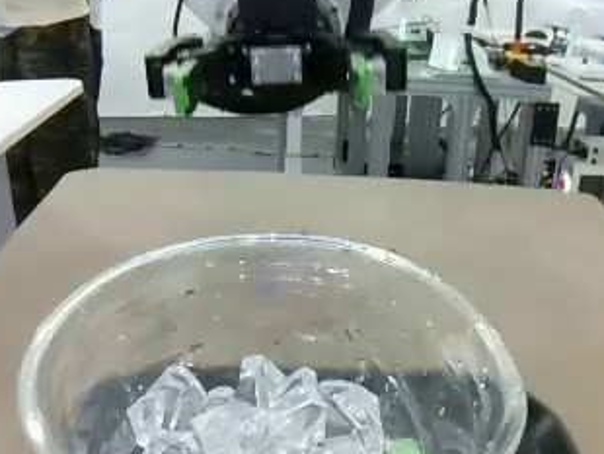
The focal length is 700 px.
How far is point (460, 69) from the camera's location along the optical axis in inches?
87.44

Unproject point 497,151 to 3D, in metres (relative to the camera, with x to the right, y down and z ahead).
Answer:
(0.682, -0.271, 2.377)

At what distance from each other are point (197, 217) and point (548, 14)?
213.7 cm

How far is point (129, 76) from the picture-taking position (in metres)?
3.74

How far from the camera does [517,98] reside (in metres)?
2.22

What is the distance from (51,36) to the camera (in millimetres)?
1960

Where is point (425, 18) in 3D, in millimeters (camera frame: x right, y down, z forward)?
(469, -793, 2559)

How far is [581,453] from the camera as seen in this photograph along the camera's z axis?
357 mm

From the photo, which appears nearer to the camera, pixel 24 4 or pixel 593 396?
pixel 593 396

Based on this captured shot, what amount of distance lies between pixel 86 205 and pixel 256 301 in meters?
0.55

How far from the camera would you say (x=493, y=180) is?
2.45m

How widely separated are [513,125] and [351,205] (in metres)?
1.80

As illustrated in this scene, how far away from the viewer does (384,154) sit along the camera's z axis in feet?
7.93

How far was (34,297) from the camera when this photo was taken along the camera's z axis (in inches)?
18.88

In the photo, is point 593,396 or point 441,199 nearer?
point 593,396

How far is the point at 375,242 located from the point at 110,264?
0.739 feet

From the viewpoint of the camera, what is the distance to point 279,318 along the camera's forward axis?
5.74 inches

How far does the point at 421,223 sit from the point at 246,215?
0.541ft

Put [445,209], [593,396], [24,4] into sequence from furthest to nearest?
[24,4]
[445,209]
[593,396]

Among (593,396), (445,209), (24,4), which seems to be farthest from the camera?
(24,4)

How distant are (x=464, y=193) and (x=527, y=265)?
0.18 metres

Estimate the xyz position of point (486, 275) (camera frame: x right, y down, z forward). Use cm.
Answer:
(15.1, 3.8, 56.0)

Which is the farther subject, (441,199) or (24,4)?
(24,4)
